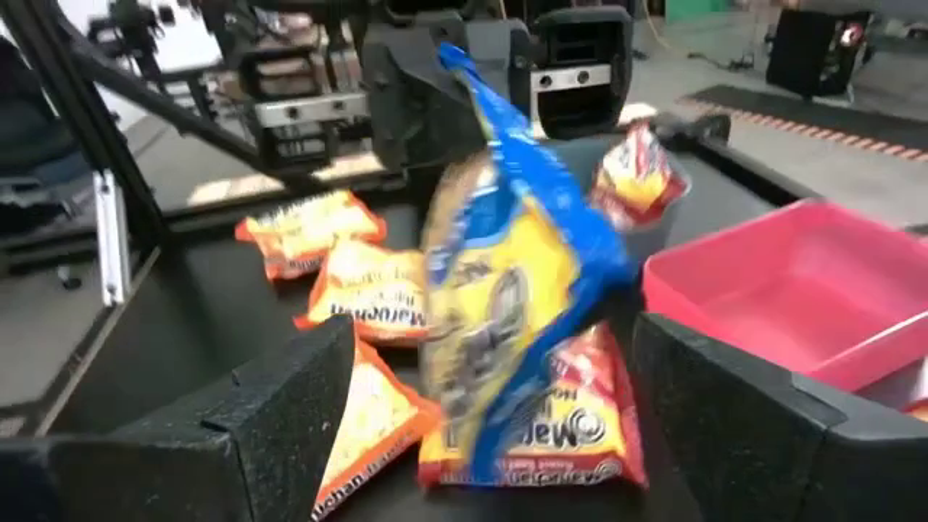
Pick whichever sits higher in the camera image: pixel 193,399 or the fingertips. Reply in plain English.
The fingertips are higher in the camera image.

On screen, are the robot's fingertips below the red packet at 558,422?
No.

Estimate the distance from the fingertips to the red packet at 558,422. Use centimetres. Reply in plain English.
The fingertips are 19.2cm from the red packet at 558,422.

